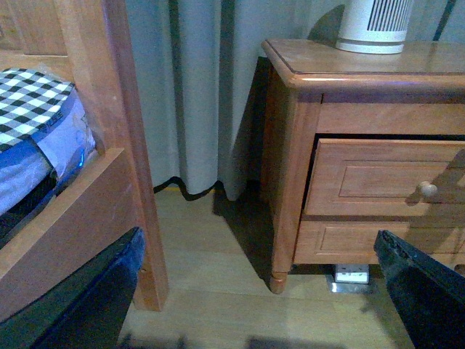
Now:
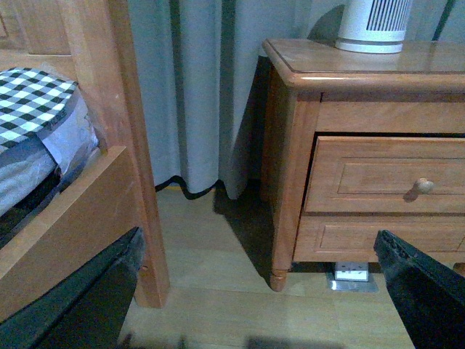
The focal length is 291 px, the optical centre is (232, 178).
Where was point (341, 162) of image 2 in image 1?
[341, 164]
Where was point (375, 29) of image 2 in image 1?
[376, 29]
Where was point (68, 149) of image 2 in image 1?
[64, 151]
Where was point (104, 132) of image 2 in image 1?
[101, 134]
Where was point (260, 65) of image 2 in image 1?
[260, 65]
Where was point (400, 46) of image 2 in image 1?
[401, 46]
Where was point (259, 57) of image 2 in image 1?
[259, 57]
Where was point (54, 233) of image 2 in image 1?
[50, 238]
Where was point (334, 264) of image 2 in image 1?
[335, 266]
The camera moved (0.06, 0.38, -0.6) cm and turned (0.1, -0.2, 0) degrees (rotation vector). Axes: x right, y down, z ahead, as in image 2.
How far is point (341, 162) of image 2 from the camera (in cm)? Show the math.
In image 1: (341, 164)
Lens distortion: small
Corrected for the turn = (341, 164) rotated by (-0.1, 0.2, 0) degrees = (342, 164)
Disparity in y = 164 − 162 = 2 px, too small to triangulate
Estimated depth ≈ 45.4 cm
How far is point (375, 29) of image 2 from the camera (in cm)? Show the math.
In image 1: (376, 29)
Lens distortion: small
Corrected for the turn = (376, 29) rotated by (-0.1, 0.2, 0) degrees = (377, 29)
Disparity in x = 377 − 375 = 2 px, too small to triangulate
Estimated depth ≈ 51.6 cm
